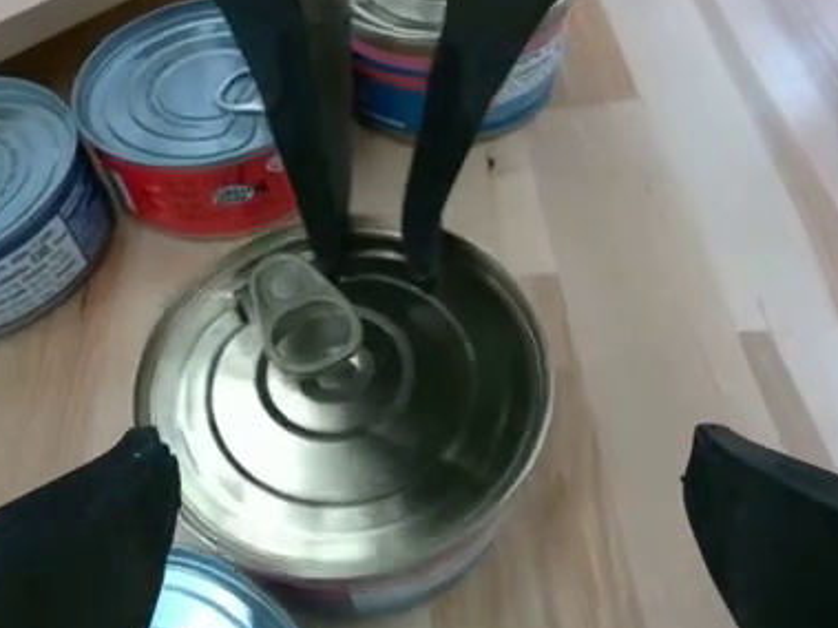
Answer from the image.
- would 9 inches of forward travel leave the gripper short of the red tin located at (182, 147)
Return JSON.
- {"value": false}
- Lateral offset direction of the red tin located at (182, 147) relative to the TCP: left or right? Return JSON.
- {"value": "left"}
